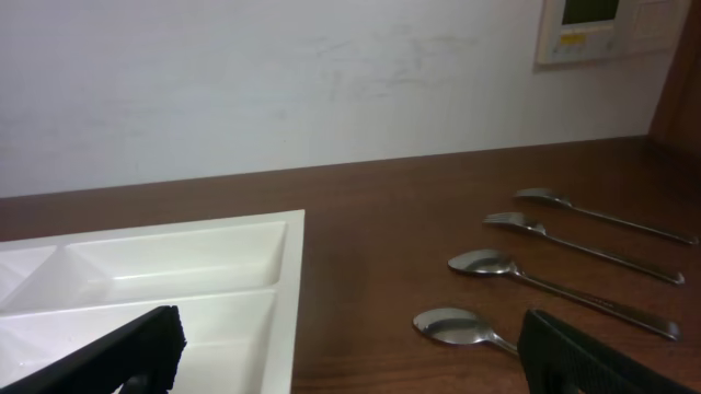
distance camera to the surface at column 282, row 369 (millimeters): 223
3D dist the surface at column 399, row 38 to the surface at column 691, row 244 (millimeters): 446
camera depth of the surface at column 691, row 244 (millimeters): 375
the surface at column 399, row 38 depth from viewpoint (millimeters): 548
closest to lens, the surface at column 496, row 15 or the surface at column 571, row 240: surface at column 571, row 240
range to the surface at column 525, row 170 (millimeters): 557
depth to the surface at column 612, row 90 (millimeters): 603
